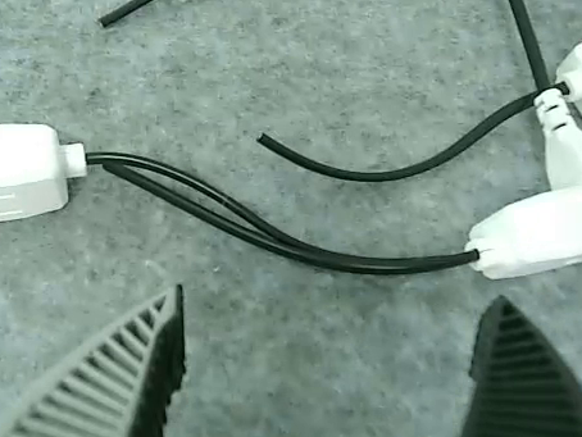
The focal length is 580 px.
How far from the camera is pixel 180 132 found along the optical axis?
209 millimetres

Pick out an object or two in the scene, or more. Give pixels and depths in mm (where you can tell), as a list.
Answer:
- white two-prong plug [571,146]: 205 mm
- cords [222,223]

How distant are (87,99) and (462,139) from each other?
0.140 m

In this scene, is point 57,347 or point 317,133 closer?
point 57,347

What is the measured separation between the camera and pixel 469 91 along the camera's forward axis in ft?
0.774

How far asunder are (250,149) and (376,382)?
3.56 inches

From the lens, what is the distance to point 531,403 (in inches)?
3.67

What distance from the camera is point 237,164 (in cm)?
20.7

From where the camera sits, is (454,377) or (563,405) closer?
(563,405)

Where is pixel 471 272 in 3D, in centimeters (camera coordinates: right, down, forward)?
(6.1, 1.8, 20.3)

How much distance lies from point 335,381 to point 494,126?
11.3cm

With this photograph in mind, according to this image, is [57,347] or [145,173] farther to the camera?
[145,173]

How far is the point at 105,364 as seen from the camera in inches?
3.81

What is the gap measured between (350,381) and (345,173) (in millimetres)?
70

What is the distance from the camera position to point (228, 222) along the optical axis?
19.4 centimetres

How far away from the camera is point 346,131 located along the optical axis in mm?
220

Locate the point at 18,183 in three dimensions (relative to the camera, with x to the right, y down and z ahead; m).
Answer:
(-0.080, -0.010, 0.165)

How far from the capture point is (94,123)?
205 mm
